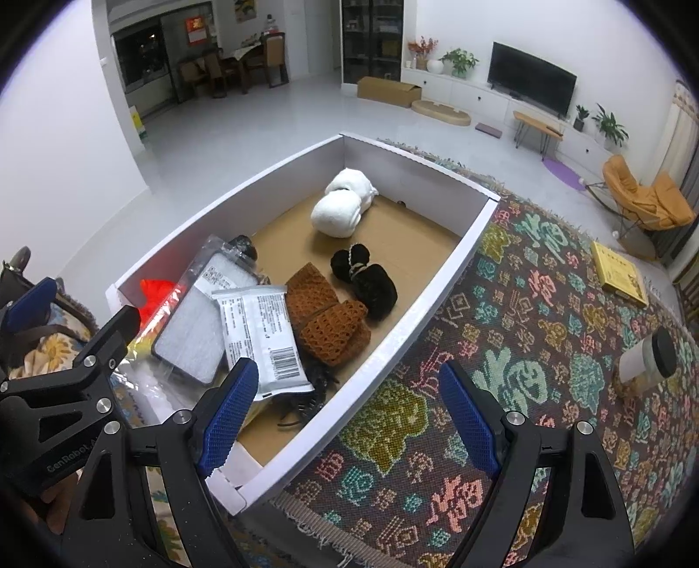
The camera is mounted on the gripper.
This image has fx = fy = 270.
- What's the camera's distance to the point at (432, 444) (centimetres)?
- 25.4 cm.
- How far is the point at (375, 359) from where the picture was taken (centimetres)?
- 21.5 cm.
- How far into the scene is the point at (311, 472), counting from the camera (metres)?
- 0.240 m.
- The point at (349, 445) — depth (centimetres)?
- 25.8 cm.
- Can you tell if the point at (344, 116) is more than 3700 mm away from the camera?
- No.
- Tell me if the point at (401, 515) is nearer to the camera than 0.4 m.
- Yes.
